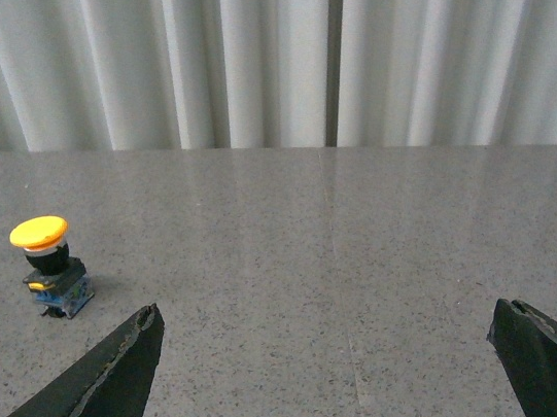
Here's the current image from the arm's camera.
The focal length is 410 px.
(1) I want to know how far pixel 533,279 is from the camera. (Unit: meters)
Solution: 0.366 meters
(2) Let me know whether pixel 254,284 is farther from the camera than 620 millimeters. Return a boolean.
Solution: False
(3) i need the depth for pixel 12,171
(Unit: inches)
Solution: 23.9 inches
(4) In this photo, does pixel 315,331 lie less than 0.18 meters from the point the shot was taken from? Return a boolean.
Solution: False
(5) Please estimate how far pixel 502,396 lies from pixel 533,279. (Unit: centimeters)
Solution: 14.9 centimeters
